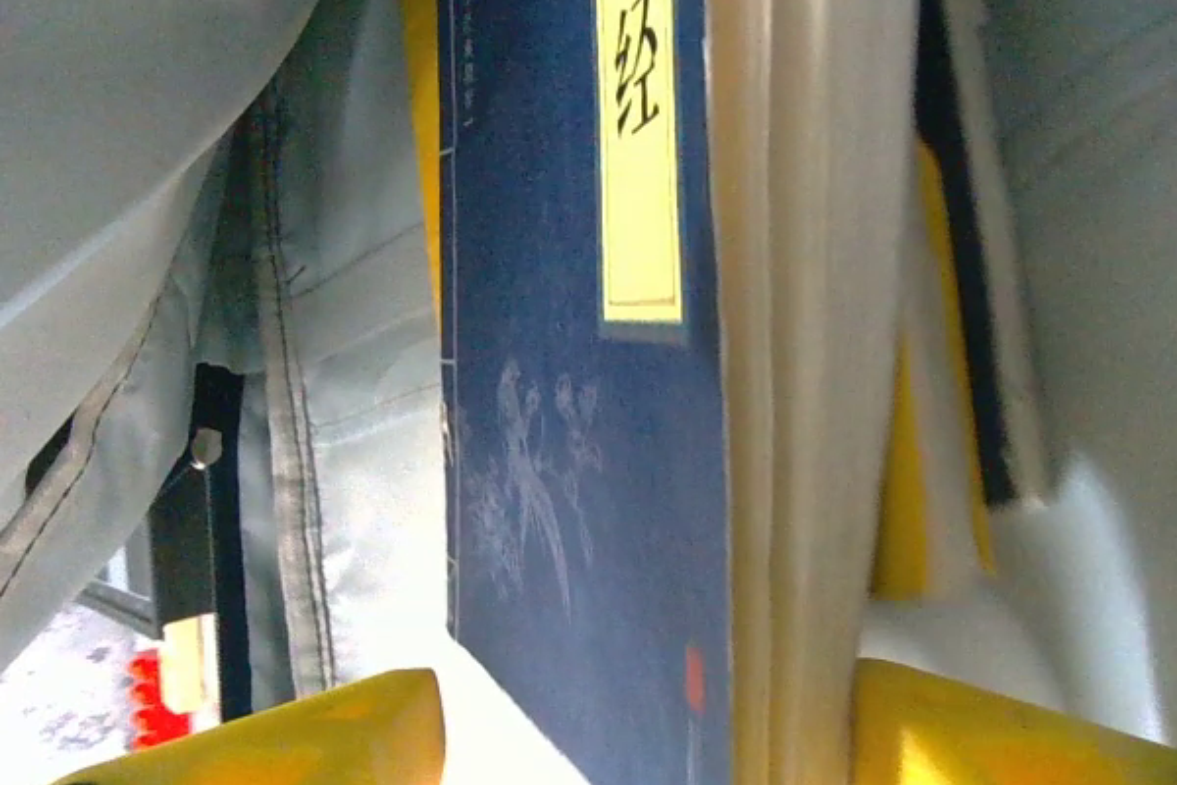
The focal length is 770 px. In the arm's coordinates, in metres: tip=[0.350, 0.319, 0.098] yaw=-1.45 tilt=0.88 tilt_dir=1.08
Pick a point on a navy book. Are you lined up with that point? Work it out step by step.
Navy book: pixel (560, 452)
Where the gripper would land if lowered vertically: (655, 696)
Gap right in the picture ≈ -0.028 m
Gap up in the picture ≈ 0.030 m
Picture right, in the arm's axes = (cos(yaw), sin(yaw)) = (cos(-1.45), sin(-1.45)) = (0.121, -0.993)
Picture up, in the arm's axes = (-sin(yaw), cos(yaw)) = (0.993, 0.121)
Move = gap right × picture right + gap up × picture up = -0.028 × (0.121, -0.993) + 0.030 × (0.993, 0.121) = (0.026, 0.031) m
Goal = tip + move = (0.350, 0.319) + (0.026, 0.031) = (0.376, 0.350) m
Distance to move = √(0.026² + 0.031²) = 0.040 m
Lined up (within 0.02 m)? 0.040 ≥ 0.02, so no
